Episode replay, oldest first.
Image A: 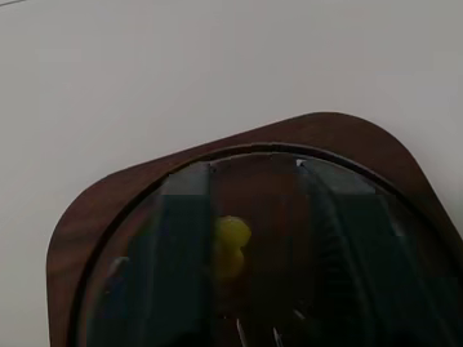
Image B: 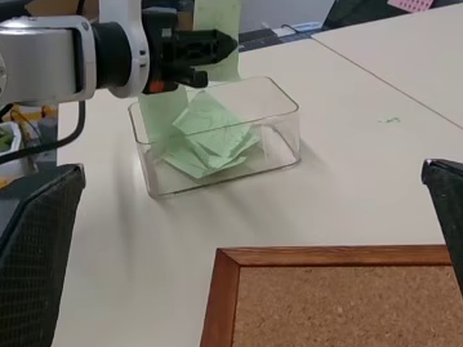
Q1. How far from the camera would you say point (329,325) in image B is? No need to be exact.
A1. 0.30 m.

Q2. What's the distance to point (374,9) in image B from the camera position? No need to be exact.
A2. 1.06 m.

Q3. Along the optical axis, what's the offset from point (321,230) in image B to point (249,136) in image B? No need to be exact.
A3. 0.09 m.

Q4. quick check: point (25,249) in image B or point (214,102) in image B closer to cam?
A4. Point (25,249) in image B.

